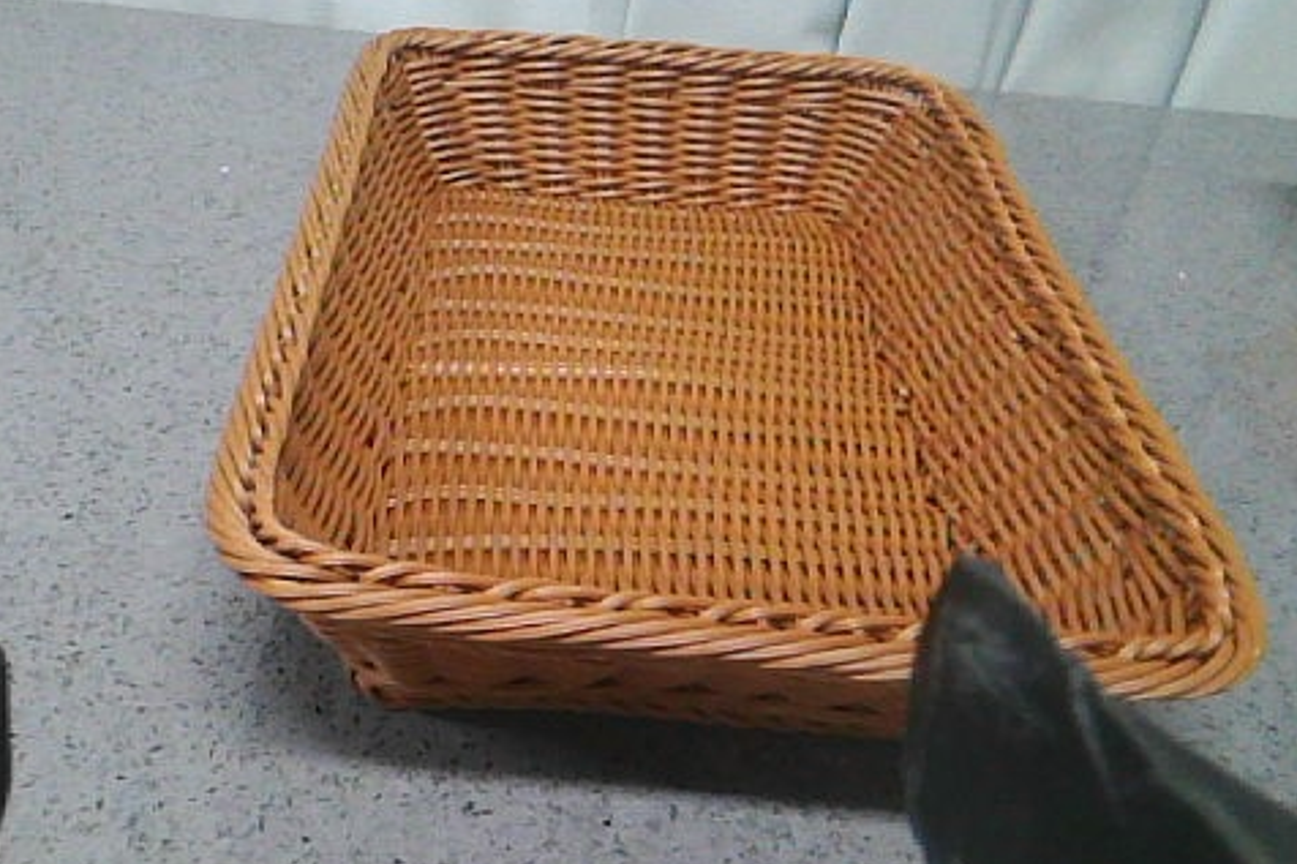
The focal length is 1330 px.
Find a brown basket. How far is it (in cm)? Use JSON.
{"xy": [660, 355], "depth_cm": 46.7}
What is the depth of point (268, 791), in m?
0.318
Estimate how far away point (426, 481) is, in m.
0.399
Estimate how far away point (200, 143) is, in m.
0.594
